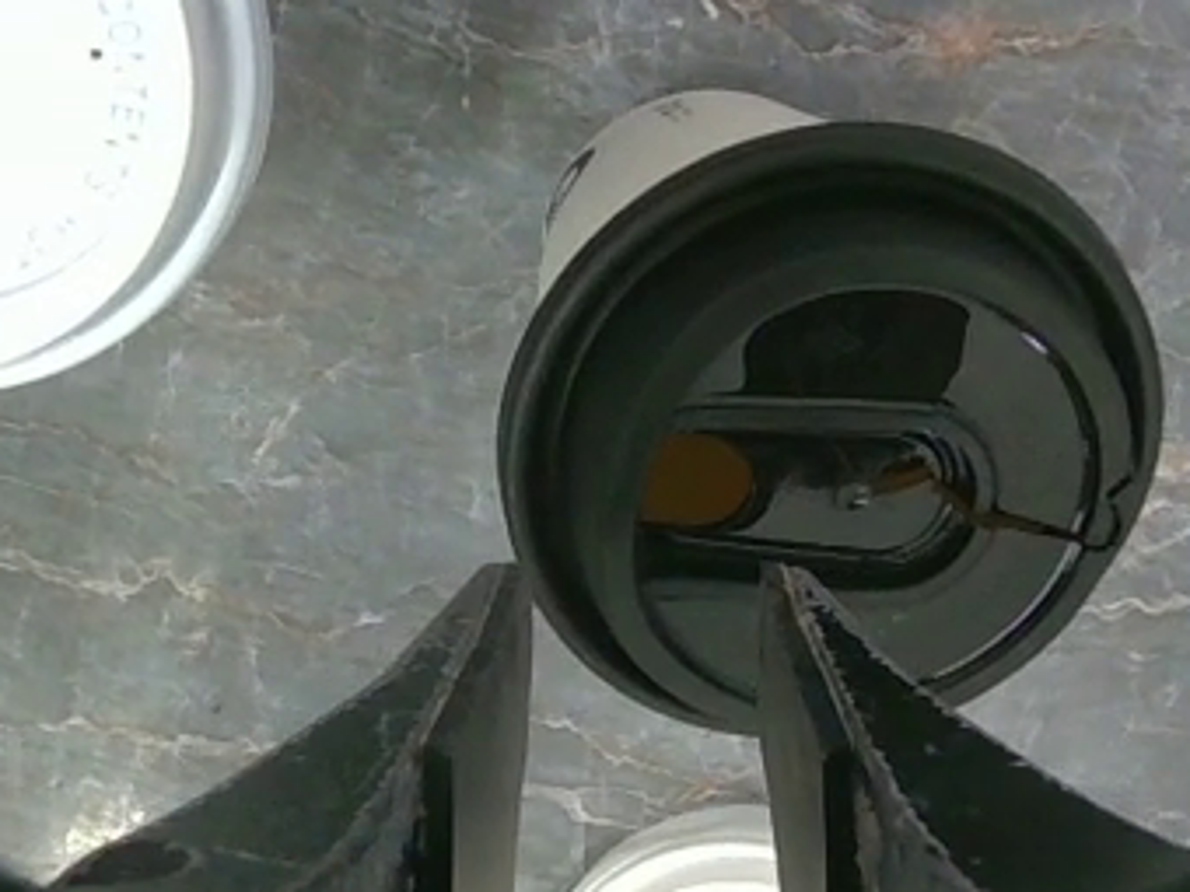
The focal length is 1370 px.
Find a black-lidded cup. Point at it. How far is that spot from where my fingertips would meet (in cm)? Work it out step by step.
Where the fingertips would meet: at (644, 600), depth: about 14.9 cm
Black-lidded cup: at (845, 351), depth: about 16.4 cm
Forward = object depth - fingertip depth = 16.4 - 14.9 = 1.5 cm
Right of the fingertips: about 2.4 cm
Down from the fingertips: about -2.8 cm
Straight-line distance = sqrt(forward^2 + right^2 + down^2) = sqrt(1.5^2 + 2.4^2 + (-2.8)^2) = 4.0 cm
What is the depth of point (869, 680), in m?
0.109
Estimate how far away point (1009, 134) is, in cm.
28.8
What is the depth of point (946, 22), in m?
0.277
